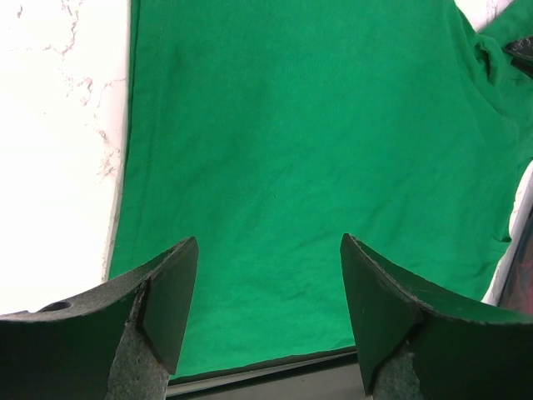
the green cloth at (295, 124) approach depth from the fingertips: 6 in.
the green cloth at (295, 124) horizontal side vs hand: Right.
